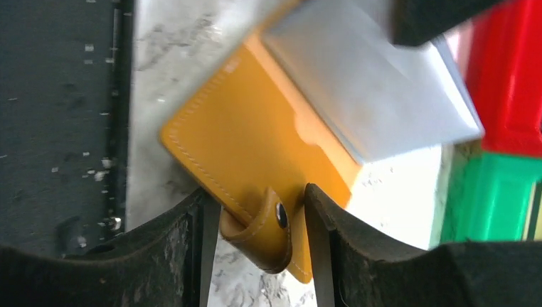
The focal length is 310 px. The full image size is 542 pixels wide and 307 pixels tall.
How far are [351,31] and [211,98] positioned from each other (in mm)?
62

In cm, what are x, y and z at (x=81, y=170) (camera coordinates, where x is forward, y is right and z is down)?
(13.1, -8.1, 0.7)

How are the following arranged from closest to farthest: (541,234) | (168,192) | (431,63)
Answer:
(431,63) → (168,192) → (541,234)

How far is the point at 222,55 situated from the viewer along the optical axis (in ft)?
0.478

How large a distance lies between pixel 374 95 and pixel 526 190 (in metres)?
0.128

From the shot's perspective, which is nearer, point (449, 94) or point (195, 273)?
point (195, 273)

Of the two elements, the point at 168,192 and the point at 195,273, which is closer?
the point at 195,273

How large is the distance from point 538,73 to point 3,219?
279mm

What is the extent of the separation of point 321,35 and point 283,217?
0.077 m

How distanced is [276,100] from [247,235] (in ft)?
0.210

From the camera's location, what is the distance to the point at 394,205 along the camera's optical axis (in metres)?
0.209

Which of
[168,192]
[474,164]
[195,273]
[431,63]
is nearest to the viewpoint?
[195,273]

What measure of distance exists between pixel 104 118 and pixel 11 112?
0.032 metres

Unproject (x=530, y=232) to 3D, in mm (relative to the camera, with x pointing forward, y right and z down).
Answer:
(278, 236, 72)

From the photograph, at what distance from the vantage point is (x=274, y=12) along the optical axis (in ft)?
0.499

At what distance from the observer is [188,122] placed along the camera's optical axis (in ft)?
0.366

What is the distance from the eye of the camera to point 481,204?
20.0 centimetres

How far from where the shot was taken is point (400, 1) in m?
0.108

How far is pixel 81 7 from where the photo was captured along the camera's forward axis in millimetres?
121

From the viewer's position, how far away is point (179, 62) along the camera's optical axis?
0.139 metres

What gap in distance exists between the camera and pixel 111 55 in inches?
5.03

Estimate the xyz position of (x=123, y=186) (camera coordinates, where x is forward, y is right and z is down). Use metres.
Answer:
(0.139, -0.066, 0.015)

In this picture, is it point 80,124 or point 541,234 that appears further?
point 541,234
